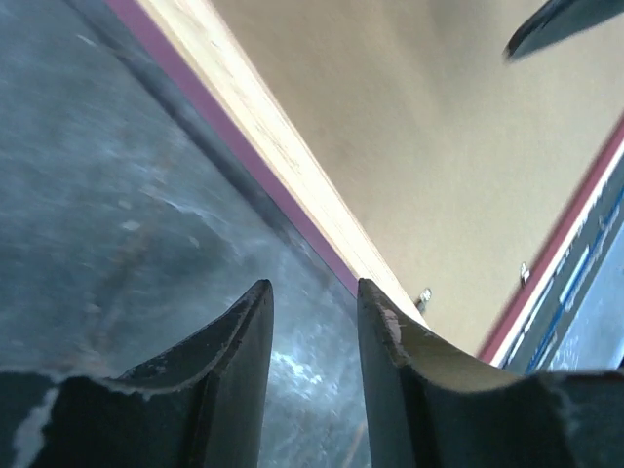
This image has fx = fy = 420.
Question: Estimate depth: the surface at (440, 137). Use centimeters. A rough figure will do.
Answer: roughly 21 centimeters

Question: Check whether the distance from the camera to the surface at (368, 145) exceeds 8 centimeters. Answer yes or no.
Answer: yes

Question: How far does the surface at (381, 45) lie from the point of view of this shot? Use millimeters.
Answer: roughly 166 millimeters

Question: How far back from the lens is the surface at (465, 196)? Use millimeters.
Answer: roughly 235 millimeters

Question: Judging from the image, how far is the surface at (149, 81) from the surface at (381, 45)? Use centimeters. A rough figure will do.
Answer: roughly 9 centimeters

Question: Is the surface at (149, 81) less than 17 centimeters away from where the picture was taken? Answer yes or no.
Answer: yes

